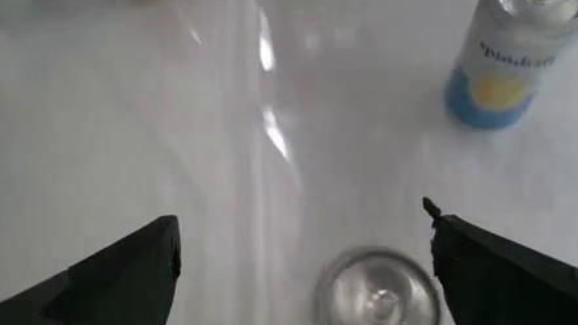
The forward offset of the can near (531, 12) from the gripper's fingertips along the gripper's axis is 19cm.
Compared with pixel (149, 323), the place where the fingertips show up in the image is higher.
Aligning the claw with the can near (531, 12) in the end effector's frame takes 16cm to the right and 5cm up.
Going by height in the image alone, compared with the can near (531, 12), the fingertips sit lower.
